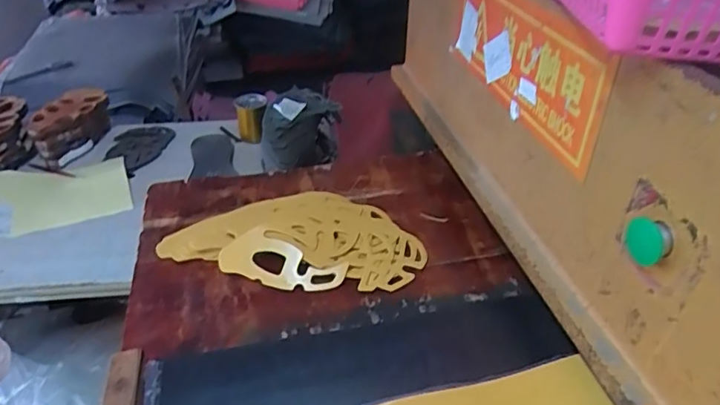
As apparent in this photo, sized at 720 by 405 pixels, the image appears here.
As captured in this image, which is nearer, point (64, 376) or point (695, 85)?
point (695, 85)

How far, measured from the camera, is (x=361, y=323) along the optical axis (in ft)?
2.185

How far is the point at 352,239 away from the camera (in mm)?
759

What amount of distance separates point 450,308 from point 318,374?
0.181 m

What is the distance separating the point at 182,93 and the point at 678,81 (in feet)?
7.885

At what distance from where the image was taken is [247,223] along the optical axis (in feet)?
2.556

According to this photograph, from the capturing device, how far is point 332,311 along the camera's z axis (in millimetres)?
669

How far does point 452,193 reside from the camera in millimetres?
848

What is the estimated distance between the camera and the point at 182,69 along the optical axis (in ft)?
8.334

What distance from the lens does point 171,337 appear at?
65.3cm

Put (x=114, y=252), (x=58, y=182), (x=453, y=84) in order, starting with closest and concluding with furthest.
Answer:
(x=453, y=84), (x=114, y=252), (x=58, y=182)

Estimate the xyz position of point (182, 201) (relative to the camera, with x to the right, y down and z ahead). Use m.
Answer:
(-0.280, -0.002, 0.883)

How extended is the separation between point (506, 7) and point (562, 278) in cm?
31.6

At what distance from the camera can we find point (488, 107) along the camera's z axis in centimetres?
73.0

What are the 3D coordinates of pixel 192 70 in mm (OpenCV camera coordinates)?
(-780, -617, 2604)

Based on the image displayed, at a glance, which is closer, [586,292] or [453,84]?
[586,292]

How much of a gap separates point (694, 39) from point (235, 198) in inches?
25.73

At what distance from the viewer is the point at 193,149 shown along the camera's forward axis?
1.237 metres

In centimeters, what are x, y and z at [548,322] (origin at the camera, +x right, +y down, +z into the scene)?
(20.8, 13.2, 61.8)

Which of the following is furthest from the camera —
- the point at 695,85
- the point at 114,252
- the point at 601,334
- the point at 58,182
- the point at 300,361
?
the point at 58,182

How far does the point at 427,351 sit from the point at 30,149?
3.336 ft

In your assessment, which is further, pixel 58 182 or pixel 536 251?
pixel 58 182

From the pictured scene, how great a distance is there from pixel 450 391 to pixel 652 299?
19.5 cm
